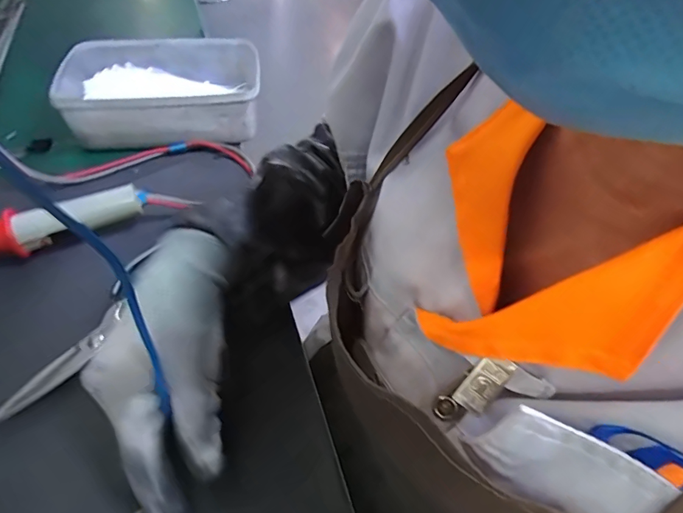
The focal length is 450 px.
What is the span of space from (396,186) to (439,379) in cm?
9.6

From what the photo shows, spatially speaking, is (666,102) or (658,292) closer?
(666,102)

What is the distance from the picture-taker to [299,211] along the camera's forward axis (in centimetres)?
34.3

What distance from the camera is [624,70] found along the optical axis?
81mm

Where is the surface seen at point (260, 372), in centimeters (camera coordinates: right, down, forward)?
(-6.0, 8.6, 33.8)

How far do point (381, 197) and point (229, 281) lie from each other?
11.6 cm

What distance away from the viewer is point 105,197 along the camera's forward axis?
1.378 feet

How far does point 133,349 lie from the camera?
0.252 metres

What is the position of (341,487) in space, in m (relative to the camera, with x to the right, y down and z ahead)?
(0.000, 0.156, 0.307)

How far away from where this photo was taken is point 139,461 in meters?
0.245

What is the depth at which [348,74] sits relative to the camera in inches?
10.07

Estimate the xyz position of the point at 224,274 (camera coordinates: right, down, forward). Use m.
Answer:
(-0.073, 0.011, 0.283)

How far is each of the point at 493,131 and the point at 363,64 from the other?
10.4cm

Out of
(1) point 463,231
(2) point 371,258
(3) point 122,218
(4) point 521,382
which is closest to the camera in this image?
(4) point 521,382

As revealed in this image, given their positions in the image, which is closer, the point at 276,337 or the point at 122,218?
the point at 276,337

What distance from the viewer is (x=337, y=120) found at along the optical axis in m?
0.269

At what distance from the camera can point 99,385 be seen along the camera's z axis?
0.814ft

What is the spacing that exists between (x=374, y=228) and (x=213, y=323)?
0.377 ft

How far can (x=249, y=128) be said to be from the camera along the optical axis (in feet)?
1.809

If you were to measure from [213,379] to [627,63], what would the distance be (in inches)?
9.81

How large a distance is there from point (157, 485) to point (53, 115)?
551mm

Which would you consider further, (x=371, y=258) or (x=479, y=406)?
(x=371, y=258)

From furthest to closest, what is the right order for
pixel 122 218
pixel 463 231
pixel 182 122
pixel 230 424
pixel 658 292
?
pixel 182 122 > pixel 122 218 > pixel 230 424 > pixel 463 231 > pixel 658 292
